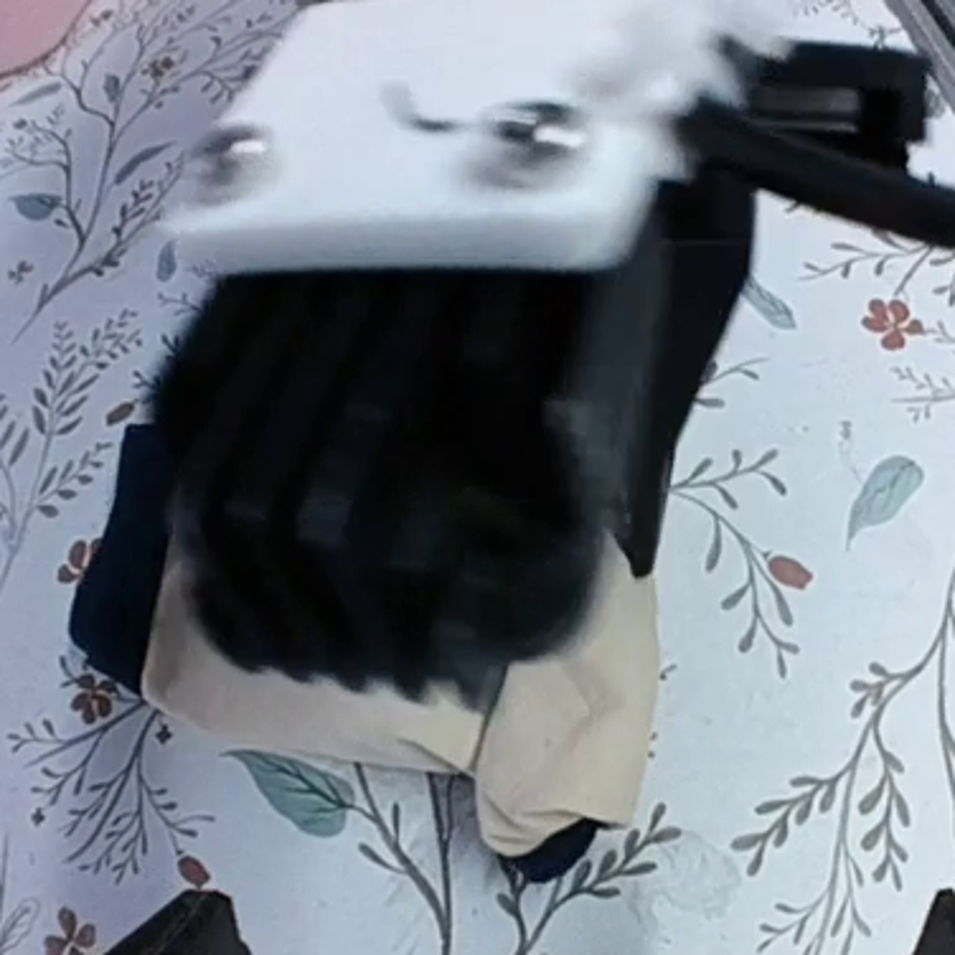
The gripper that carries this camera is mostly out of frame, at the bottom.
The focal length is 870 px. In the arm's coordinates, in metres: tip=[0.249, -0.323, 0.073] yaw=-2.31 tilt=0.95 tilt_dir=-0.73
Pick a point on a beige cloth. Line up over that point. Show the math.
Beige cloth: at (554, 758)
Going straight down, the gripper lands at: (589, 948)
Offset right in the image ~ -0.006 m
Offset up in the image ~ 0.035 m
Image right, in the arm's axes = (cos(yaw), sin(yaw)) = (cos(-2.31), sin(-2.31)) = (-0.674, -0.739)
Image up, in the arm's axes = (-sin(yaw), cos(yaw)) = (0.739, -0.674)
Move = offset right * image right + offset up * image up = -0.006 * (-0.674, -0.739) + 0.035 * (0.739, -0.674) = (0.030, -0.019) m
New position = tip + move = (0.249, -0.323) + (0.030, -0.019) = (0.279, -0.342) m
Length of the move = sqrt(0.030**2 + (-0.019)**2) = 0.036 m
Lined up to begin with (within 0.02 m)? 0.036 >= 0.02, so no
